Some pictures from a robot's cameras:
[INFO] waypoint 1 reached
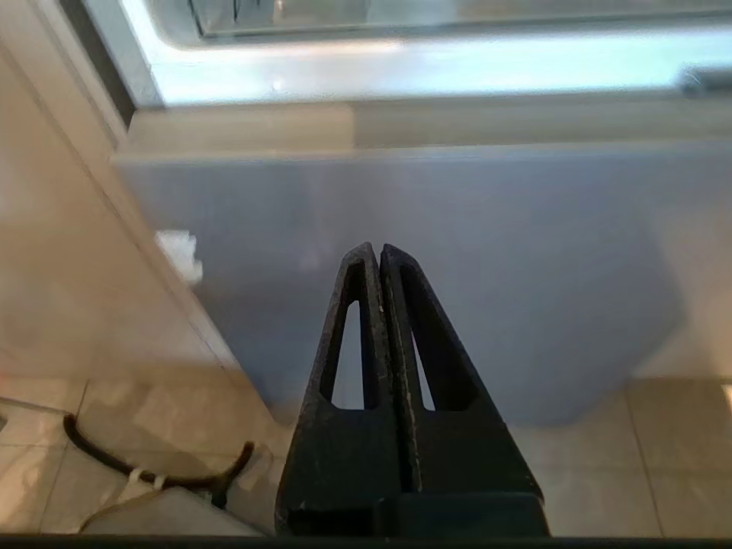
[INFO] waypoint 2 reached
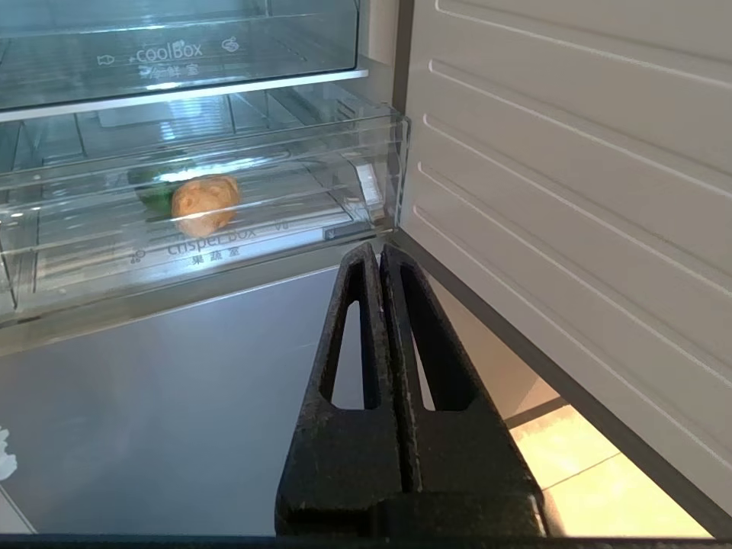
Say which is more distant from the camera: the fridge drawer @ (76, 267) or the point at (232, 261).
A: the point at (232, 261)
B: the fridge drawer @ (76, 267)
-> A: the point at (232, 261)
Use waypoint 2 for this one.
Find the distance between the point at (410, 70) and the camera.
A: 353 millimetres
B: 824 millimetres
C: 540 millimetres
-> C: 540 millimetres
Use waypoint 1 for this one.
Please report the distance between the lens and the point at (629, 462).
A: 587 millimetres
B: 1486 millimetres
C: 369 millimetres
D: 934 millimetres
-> D: 934 millimetres
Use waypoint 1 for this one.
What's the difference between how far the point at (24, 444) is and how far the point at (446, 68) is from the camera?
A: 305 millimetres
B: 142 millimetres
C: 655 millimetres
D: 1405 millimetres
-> C: 655 millimetres
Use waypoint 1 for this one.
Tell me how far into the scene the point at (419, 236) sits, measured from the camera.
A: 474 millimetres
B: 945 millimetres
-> A: 474 millimetres
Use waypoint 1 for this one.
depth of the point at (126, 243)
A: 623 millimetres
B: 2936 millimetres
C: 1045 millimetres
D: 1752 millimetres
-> A: 623 millimetres
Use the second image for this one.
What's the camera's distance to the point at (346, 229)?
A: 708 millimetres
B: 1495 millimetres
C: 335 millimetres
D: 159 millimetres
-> A: 708 millimetres
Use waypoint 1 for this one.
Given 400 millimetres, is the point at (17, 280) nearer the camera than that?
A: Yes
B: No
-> B: No
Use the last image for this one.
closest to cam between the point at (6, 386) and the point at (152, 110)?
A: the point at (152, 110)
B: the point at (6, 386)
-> B: the point at (6, 386)
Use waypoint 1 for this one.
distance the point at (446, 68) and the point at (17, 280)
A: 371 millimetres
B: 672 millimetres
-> B: 672 millimetres
